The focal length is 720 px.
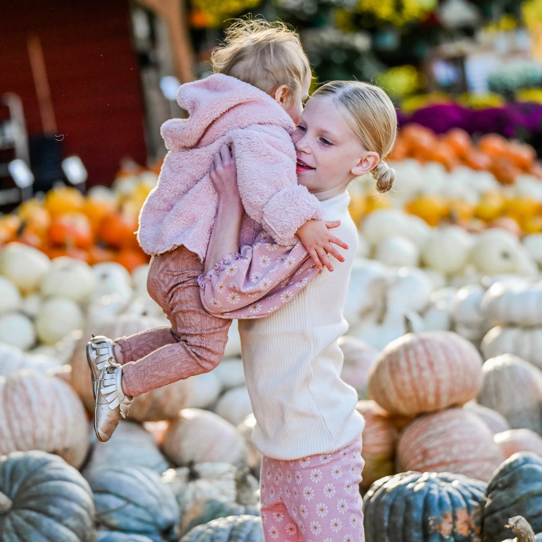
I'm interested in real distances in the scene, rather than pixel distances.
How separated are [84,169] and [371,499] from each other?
5.95 m

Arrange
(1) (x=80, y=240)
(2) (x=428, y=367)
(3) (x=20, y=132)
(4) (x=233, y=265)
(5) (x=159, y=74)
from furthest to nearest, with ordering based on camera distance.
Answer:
(5) (x=159, y=74), (3) (x=20, y=132), (1) (x=80, y=240), (2) (x=428, y=367), (4) (x=233, y=265)

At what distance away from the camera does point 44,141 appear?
9180 millimetres

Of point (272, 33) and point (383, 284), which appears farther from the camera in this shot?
point (383, 284)

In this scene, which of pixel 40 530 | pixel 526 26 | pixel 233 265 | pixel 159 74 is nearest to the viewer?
pixel 233 265

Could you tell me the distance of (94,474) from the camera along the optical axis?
2939 mm

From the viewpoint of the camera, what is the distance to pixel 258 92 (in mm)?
1950

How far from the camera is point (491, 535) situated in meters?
2.32

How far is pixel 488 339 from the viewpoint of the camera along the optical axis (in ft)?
14.0

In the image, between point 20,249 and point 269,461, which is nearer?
point 269,461

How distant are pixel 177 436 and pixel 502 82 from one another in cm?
1490

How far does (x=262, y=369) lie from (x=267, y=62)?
0.85 meters

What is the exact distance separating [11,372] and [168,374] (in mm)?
2087

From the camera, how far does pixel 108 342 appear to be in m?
2.06

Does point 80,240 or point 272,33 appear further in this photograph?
point 80,240

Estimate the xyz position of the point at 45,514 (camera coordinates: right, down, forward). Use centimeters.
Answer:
(-74, 80, 238)

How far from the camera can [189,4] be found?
1249 cm

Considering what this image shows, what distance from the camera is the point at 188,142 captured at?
2012 millimetres

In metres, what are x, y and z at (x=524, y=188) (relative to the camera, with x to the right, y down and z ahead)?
(2.52, -0.83, 7.18)

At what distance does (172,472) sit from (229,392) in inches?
35.8

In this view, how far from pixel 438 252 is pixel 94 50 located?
6584 millimetres

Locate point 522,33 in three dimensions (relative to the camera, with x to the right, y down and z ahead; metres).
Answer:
(6.68, -6.30, 19.09)

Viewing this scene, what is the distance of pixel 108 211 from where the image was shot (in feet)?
20.0
